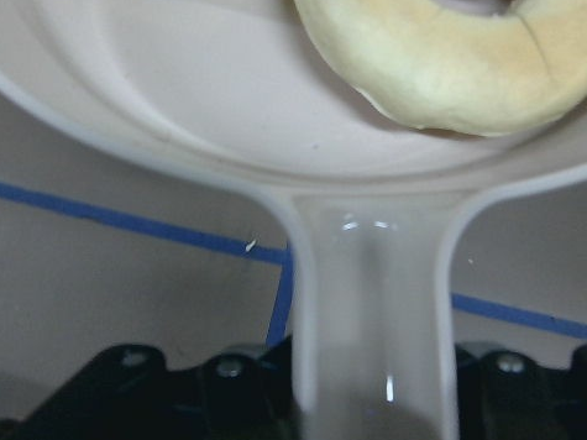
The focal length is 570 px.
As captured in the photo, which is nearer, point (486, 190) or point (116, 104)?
point (486, 190)

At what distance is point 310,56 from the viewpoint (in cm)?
17.2

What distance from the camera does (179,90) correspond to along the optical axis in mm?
169

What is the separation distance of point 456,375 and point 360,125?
0.08 meters

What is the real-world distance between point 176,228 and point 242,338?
0.08 m

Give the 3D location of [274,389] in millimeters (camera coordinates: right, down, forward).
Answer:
(-3, 32, 111)

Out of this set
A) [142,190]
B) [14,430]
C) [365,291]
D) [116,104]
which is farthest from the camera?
[142,190]

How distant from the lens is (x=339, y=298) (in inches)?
4.54

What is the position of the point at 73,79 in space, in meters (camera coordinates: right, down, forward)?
(-0.061, -0.039, 0.159)

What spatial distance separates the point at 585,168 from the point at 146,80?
121 millimetres

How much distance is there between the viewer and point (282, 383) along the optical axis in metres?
0.11

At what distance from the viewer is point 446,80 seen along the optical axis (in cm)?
14.9

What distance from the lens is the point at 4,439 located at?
8.9 centimetres

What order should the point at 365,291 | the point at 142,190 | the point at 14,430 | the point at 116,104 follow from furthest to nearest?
1. the point at 142,190
2. the point at 116,104
3. the point at 365,291
4. the point at 14,430

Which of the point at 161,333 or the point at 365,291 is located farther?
the point at 161,333

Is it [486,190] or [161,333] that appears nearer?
[486,190]

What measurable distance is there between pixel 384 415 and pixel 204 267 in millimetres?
271

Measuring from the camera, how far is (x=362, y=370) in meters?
0.11

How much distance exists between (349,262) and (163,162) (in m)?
0.05

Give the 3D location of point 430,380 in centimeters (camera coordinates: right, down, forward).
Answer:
(2.6, 3.0, 10.7)

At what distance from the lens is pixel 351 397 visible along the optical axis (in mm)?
109

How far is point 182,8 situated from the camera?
173 millimetres

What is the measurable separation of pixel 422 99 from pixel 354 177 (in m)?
0.03
